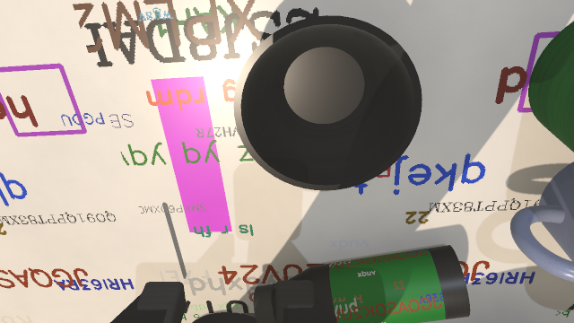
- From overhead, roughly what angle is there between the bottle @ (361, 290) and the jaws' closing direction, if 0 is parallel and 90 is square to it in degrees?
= 15
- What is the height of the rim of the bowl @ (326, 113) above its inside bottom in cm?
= 4
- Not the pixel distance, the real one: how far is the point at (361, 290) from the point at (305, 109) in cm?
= 12
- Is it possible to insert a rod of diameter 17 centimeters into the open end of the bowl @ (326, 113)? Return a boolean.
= false
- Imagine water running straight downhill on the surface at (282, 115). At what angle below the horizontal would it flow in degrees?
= 56
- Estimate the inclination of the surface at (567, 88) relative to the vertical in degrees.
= 1
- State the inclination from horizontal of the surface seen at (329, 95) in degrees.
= 0
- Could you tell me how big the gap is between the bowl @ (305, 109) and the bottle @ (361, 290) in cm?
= 8
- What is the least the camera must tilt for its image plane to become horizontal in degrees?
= 30
